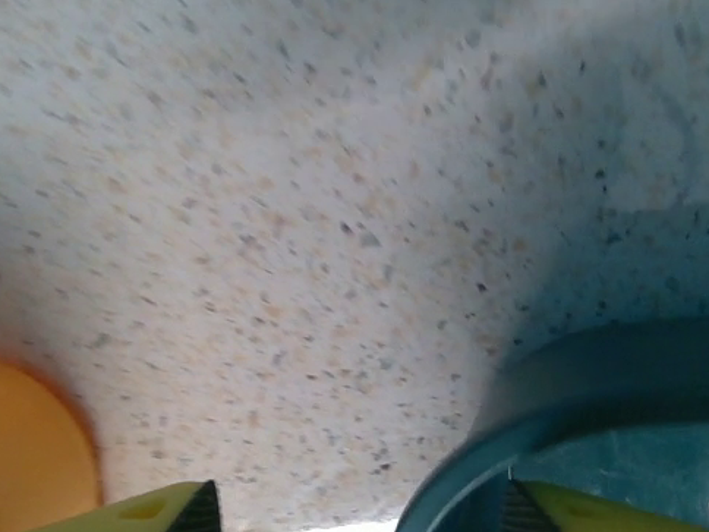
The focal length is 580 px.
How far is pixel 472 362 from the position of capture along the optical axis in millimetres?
154

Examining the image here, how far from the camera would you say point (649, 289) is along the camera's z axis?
0.14 meters

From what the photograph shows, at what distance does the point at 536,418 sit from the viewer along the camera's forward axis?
0.286ft

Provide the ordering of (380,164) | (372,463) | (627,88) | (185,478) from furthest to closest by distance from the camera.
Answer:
(185,478)
(372,463)
(380,164)
(627,88)

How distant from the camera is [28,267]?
0.19 meters

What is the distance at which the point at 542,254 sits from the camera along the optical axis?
0.465 feet

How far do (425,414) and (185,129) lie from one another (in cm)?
10.5

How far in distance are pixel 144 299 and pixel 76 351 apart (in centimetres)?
3.7

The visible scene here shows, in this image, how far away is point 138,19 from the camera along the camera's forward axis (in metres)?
0.16

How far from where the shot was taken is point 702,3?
12.1 cm

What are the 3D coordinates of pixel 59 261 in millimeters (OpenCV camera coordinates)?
(-97, -1, 188)

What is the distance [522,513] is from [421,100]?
98mm

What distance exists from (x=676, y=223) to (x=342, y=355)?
0.300 ft

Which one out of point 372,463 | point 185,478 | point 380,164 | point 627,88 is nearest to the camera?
point 627,88

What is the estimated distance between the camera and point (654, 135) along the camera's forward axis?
5.06 inches

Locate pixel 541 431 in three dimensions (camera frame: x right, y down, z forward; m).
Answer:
(0.029, 0.025, 0.087)

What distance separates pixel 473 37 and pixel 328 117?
0.04 meters

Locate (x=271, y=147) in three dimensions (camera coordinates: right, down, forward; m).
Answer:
(-0.022, -0.032, 0.156)

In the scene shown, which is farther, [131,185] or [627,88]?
[131,185]

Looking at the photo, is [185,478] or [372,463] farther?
[185,478]

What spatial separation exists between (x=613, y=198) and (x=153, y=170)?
0.409 ft

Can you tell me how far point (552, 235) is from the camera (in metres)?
0.14

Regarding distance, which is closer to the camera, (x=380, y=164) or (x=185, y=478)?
(x=380, y=164)
